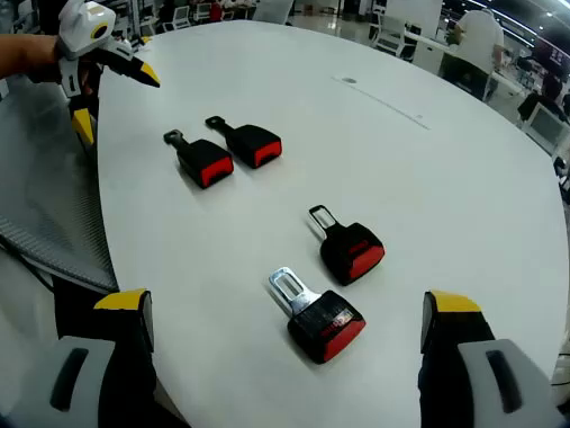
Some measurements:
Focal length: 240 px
> Give me the range from the camera to the spot at (x=417, y=219). Give it in inches.
approx. 11.0 inches
> the depth at the spot at (x=191, y=340), in inches?
approx. 6.7 inches
> What is the direct line distance between the spot at (x=181, y=212) and the spot at (x=373, y=78), in inches?
approx. 25.9 inches
